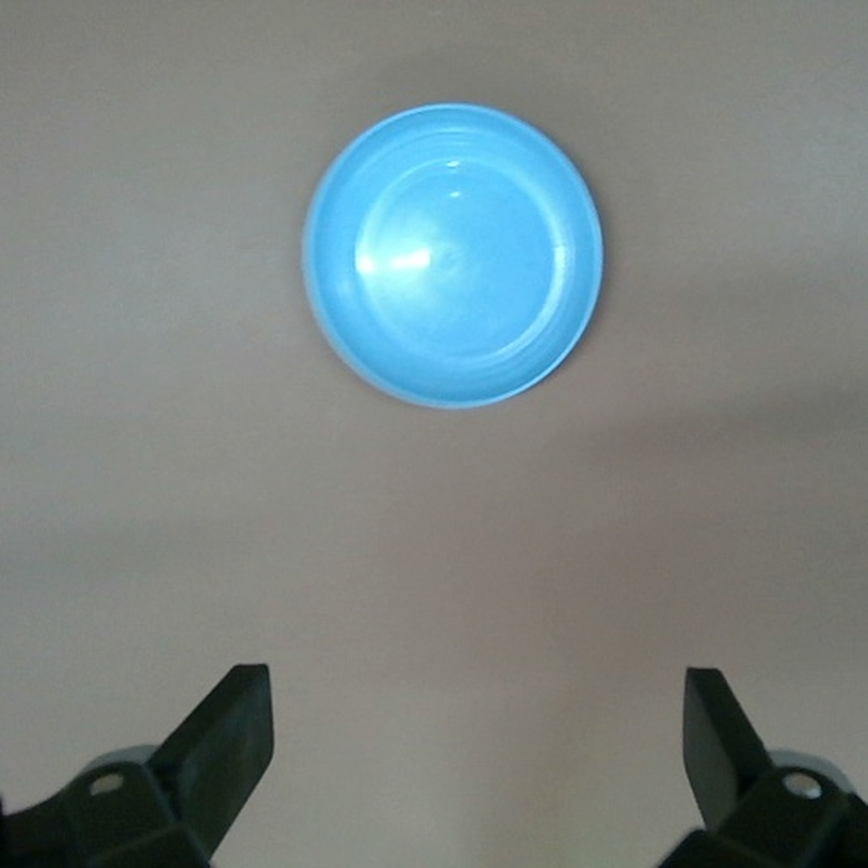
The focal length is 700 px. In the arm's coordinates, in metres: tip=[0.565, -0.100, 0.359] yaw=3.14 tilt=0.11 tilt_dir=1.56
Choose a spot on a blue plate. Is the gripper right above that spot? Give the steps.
Blue plate: at (452, 248)
Where the gripper would land: (507, 427)
Gap right in the image ≈ -0.035 m
Gap up in the image ≈ 0.129 m
Image right, in the arm's axes = (cos(yaw), sin(yaw)) = (cos(3.14), sin(3.14)) = (-1.000, 0.002)
Image up, in the arm's axes = (-sin(yaw), cos(yaw)) = (-0.002, -1.000)
Move = gap right × image right + gap up × image up = -0.035 × (-1.000, 0.002) + 0.129 × (-0.002, -1.000) = (0.035, -0.129) m
Goal = tip + move = (0.565, -0.100) + (0.035, -0.129) = (0.600, -0.229) m
Distance to move = √(0.035² + (-0.129)²) = 0.134 m
Lined up (within 0.02 m)? 0.134 ≥ 0.02, so no
